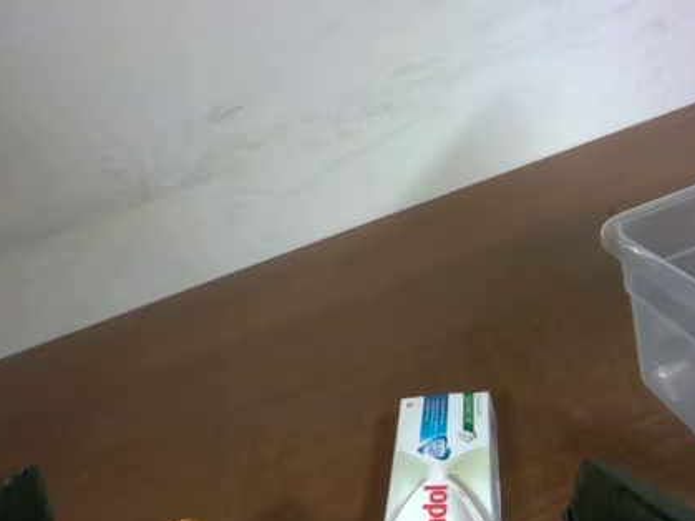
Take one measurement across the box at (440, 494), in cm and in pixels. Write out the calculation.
True span ≈ 5.2 cm
Edge pixels: (388, 494), (498, 494)
Apparent span = 498 − 388 = 110 px
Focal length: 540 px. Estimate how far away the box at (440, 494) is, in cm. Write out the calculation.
Distance = focal length × true span ÷ apparent span = 540 × 5.2 ÷ 110 = 25.5 cm
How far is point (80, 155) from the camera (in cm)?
56.6
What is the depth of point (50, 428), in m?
0.48
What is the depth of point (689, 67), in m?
0.58
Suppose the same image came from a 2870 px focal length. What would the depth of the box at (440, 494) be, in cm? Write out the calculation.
Distance = focal length × true span ÷ apparent span = 2870 × 5.2 ÷ 110 = 135.7 cm
